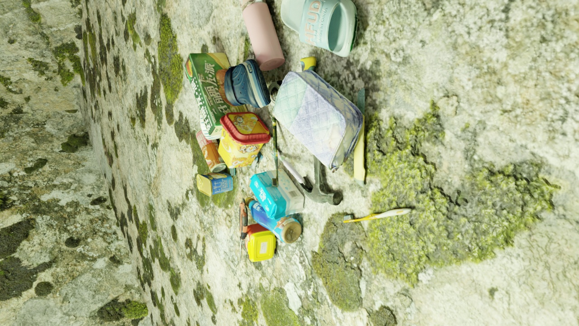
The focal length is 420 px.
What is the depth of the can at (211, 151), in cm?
134.7
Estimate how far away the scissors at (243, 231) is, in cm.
119.3
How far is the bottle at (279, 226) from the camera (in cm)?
111.3
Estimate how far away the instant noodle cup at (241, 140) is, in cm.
110.7
